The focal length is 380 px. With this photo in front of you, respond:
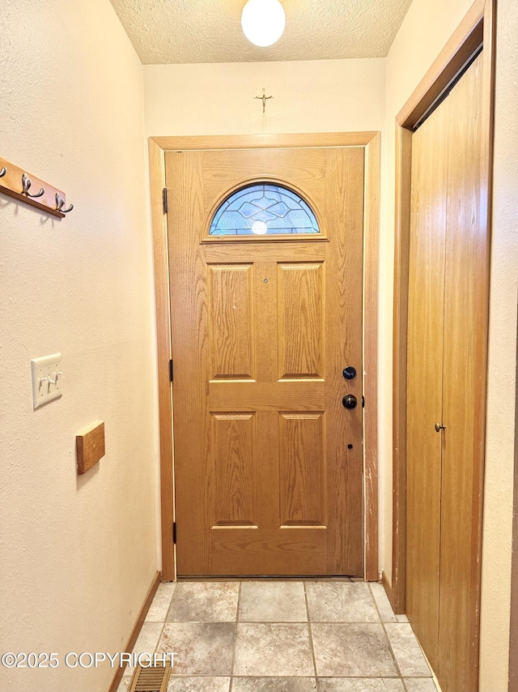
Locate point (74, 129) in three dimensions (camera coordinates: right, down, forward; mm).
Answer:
(-551, -648, 1132)

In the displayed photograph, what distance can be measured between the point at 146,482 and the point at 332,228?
1.49 metres

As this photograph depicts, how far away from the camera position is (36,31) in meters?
0.93

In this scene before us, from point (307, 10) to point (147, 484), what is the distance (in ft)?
6.92

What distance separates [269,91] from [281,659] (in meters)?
2.45

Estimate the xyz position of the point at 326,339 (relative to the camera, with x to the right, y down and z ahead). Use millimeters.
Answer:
(331, -34, 1853)

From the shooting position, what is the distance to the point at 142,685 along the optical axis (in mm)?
1369

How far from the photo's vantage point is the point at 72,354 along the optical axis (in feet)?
3.61

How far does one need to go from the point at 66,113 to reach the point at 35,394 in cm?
80

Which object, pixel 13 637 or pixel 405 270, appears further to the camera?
pixel 405 270

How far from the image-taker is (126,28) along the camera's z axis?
5.08 ft

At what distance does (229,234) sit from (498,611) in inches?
65.5

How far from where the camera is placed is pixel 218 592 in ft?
6.03

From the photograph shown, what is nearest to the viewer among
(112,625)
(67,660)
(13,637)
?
(13,637)

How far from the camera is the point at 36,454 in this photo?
0.92 metres

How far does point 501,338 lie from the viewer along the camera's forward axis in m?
0.91

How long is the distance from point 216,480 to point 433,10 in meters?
2.08

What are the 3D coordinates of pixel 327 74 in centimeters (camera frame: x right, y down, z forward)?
(32, -127, 178)

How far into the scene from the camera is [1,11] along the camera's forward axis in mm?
806

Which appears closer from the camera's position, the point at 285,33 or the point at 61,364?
the point at 61,364

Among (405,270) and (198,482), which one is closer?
(405,270)

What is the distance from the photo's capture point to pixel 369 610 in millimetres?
1710

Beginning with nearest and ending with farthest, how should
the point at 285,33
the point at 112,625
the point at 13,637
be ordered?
1. the point at 13,637
2. the point at 112,625
3. the point at 285,33
